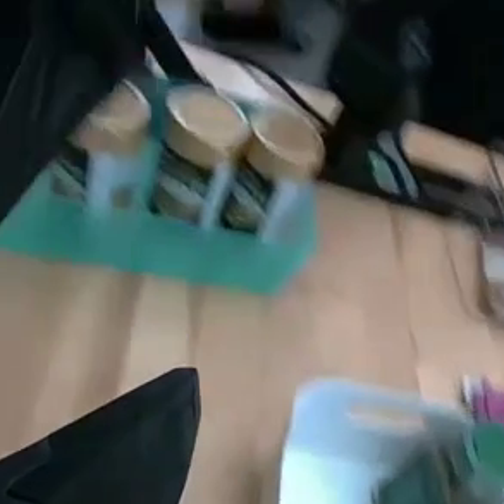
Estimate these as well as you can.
Prompt: How long is the tan-lidded spice jar at pixel (207,128) please in centimetres? Reply in plain English.
Response: Around 9.7 centimeters, longest side.

Prompt: What's the z-distance of the tan-lidded spice jar at pixel (207,128) from the camera in centimetres? Reply in plain English.
Response: 38.4 centimeters from the camera.

Prompt: Would the tan-lidded spice jar at pixel (207,128) go between two walls 8 centimeters apart?
Response: yes

Prompt: What distance is there between the lid at pixel (492,448) and the tan-lidded spice jar at pixel (207,128) in centimetres? Reply in plain English.
Response: Close to 27.6 centimeters.

Prompt: the depth at the lid at pixel (492,448) in centimetres? Reply in plain English.
Response: Its depth is about 31.1 centimeters.

Prompt: Quick one: depth of the white tray at pixel (360,427) in centimetres? Reply in plain English.
Response: Maybe 36.7 centimeters.

